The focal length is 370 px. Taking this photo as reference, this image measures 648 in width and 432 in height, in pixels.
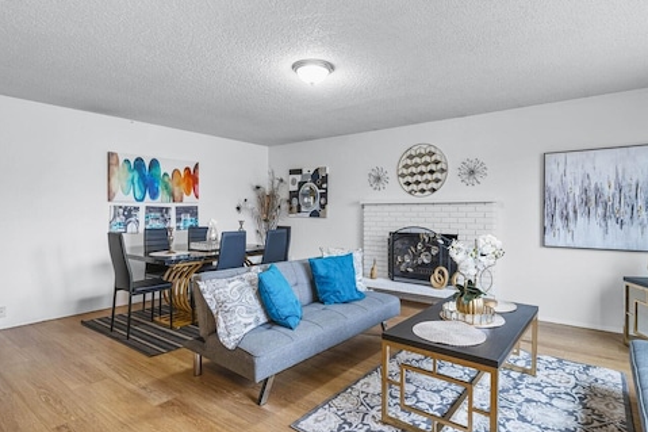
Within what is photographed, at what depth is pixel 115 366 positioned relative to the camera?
3.01 m

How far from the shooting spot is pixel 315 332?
2.61 m

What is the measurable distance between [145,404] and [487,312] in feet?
7.48

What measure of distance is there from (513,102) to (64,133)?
505 cm

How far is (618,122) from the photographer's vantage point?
11.7 feet

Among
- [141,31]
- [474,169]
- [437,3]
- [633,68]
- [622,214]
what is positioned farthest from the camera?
[474,169]

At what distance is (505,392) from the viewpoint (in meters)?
2.51

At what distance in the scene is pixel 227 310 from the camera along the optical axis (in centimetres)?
248

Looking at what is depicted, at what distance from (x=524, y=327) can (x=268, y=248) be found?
295cm

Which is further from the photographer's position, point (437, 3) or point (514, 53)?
point (514, 53)

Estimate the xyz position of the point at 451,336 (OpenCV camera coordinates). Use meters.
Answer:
(0.72, 0.68, 2.10)

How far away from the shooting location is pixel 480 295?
2.42 meters

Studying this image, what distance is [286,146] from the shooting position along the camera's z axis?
6.54 meters

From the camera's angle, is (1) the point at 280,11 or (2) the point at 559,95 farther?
(2) the point at 559,95

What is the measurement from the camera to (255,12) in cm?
216

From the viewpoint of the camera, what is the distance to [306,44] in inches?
101

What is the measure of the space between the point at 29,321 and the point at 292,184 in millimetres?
3895

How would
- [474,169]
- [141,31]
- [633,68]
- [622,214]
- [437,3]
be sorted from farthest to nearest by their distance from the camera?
[474,169], [622,214], [633,68], [141,31], [437,3]

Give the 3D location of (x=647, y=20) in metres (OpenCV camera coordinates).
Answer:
(1.98, -1.20, 2.18)

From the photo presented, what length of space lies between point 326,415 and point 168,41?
104 inches

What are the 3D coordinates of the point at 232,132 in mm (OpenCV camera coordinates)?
(-1367, -1259, 5537)

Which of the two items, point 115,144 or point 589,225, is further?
point 115,144

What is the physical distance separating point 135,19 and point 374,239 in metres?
3.95
